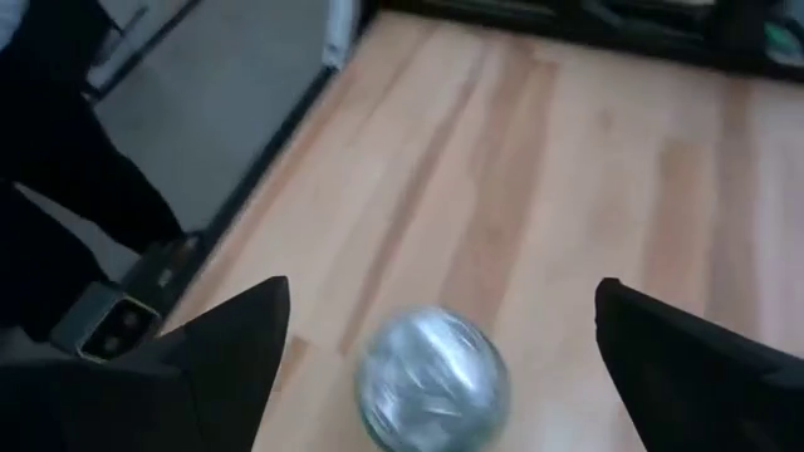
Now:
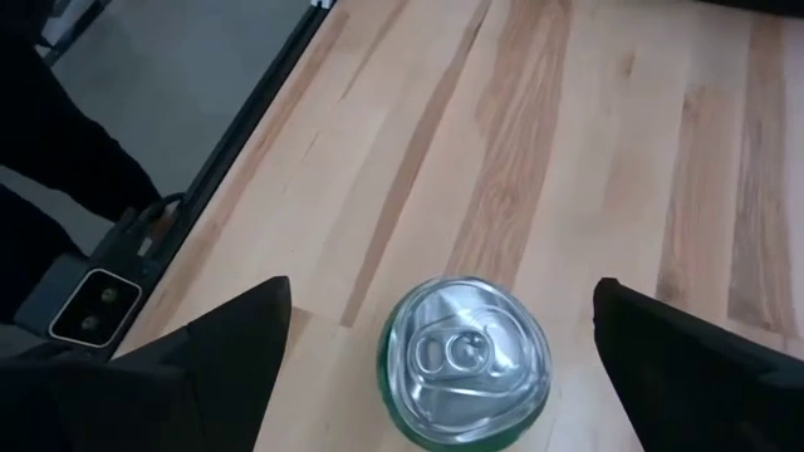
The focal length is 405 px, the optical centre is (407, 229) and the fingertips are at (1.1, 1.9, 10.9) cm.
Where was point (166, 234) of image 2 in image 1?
[184, 266]
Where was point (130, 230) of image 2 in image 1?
[153, 262]
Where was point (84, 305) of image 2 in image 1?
[109, 329]
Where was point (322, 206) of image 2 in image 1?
[324, 244]
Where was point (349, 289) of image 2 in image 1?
[345, 322]
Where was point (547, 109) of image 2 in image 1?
[532, 159]
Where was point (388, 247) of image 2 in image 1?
[383, 283]
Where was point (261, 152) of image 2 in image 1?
[273, 194]
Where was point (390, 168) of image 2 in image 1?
[387, 211]
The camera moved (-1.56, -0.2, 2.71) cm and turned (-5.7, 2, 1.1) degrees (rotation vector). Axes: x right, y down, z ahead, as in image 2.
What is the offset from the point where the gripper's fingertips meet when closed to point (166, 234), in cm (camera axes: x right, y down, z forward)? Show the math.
In image 1: (184, 266)
Lens distortion: small
Without the rotation = (184, 266) rotated by (5.7, -2, -1.1) degrees = (167, 230)
Shift in y = 230 - 234 = -4 px, too small to triangulate
Depth by eye ~ 28.9 cm
Right of the camera ~ -17.4 cm
Down from the camera ~ 0.3 cm
From the fingertips = (right, down, depth) - fingertips = (-17.4, 0.3, 28.9) - (1.1, 1.9, 10.9) = (-18.5, -1.6, 18.0) cm
Between the fingers? no
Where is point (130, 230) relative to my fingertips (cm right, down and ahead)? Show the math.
In image 1: (153, 262)
Lens distortion: small
Without the rotation = (153, 262) rotated by (5.7, -2, -1.1) degrees = (134, 227)
Shift in x = 134 - 130 = 4 px, too small to triangulate
Depth by eye ~ 26.3 cm
Right of the camera ~ -18.3 cm
Down from the camera ~ 0.0 cm
From the fingertips = (right, down, depth) - fingertips = (-18.3, 0.0, 26.3) - (1.1, 1.9, 10.9) = (-19.4, -1.9, 15.4) cm
Between the fingers? no
